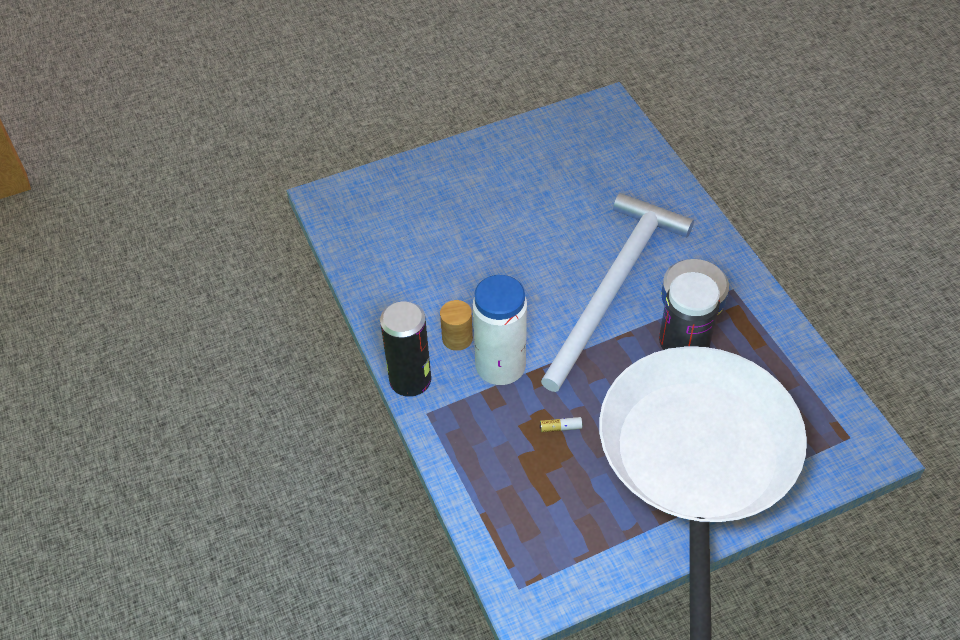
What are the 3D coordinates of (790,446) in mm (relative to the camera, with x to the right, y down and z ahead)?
(365, 149, 1326)

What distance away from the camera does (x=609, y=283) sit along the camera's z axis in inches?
58.30

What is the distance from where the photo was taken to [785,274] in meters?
2.484

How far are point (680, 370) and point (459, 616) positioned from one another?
32.65 inches

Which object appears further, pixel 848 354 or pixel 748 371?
pixel 848 354

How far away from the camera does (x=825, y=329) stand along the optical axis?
2391 mm

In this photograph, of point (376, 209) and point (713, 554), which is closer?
point (713, 554)

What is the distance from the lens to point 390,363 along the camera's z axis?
136.2 centimetres

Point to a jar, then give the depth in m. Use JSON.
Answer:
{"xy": [500, 329], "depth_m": 1.319}

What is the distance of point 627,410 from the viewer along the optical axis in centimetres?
138.2

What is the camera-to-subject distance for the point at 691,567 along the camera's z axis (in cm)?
120.9

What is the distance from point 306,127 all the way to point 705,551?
1.869 m

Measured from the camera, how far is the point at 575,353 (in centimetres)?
141.9

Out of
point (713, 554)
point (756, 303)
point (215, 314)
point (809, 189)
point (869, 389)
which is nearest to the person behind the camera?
point (713, 554)

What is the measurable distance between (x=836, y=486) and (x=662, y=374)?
242 millimetres

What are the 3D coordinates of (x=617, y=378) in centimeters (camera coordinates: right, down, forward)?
(16.6, 7.1, 136.6)

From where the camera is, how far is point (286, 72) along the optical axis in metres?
2.931

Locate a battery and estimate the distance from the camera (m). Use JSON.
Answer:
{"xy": [561, 424], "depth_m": 1.365}

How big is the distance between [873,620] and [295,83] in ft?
6.131
